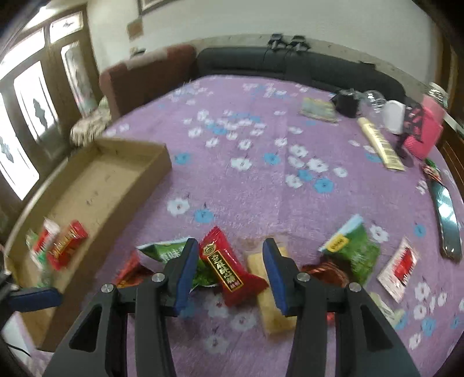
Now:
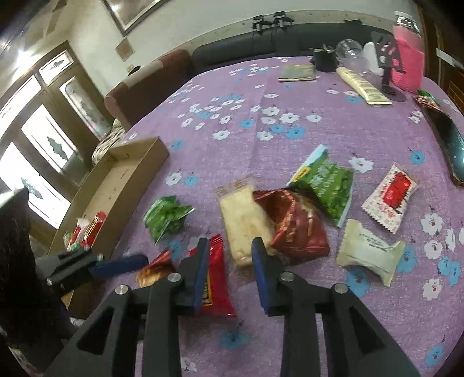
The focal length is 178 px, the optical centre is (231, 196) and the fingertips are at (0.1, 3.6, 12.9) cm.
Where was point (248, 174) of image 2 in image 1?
[278, 228]
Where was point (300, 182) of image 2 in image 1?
[339, 254]
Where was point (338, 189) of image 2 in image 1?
[371, 266]
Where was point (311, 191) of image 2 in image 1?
[349, 265]
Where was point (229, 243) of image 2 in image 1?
[260, 312]
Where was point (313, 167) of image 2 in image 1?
[353, 241]
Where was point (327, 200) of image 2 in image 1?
[361, 275]
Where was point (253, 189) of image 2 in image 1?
[287, 250]
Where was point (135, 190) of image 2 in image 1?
[128, 209]
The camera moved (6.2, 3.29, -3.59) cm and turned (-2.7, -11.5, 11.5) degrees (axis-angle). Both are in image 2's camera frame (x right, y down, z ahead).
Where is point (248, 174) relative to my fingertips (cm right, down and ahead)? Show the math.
Same point in image 1: (278, 228)
Lens distortion: small
With the camera's turn undone = (278, 228) rotated by (2.7, 11.5, -11.5) degrees = (323, 207)
Parallax in x = 323 - 248 = 75 px
Pixels from centre = 323 - 231 = 92 px
Depth = (focal length * move right - pixels from centre * move ahead) / parallax = (178 * 6.2 - 92 * (-3.59)) / 75 = (1103.6 - (-330.28)) / 75 = 1433.88 / 75 = 19.1 cm
Right of the camera = (x - centre x) * depth / focal length = (248 - 231) * 19.1 / 178 = 1.8 cm
Down from the camera = (y - centre y) * depth / focal length = (174 - 196) * 19.1 / 178 = -2.4 cm
From the fingertips = (right, down, depth) - fingertips = (1.8, -2.4, 19.1) - (0.1, 3.6, 12.9) = (1.7, -6.0, 6.2) cm
If I closed now, would that point be between the fingertips? no
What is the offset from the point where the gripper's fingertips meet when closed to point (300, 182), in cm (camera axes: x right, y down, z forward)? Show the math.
Same point in image 1: (339, 254)
Lens distortion: too large to triangulate
Depth by eye: about 14.0 cm
Right of the camera: about 5.7 cm
Down from the camera: about -1.2 cm
From the fingertips = (right, down, depth) - fingertips = (5.7, -1.2, 14.0) - (0.1, 3.6, 12.9) = (5.6, -4.8, 1.1) cm
If I closed now, would that point be between the fingertips? no
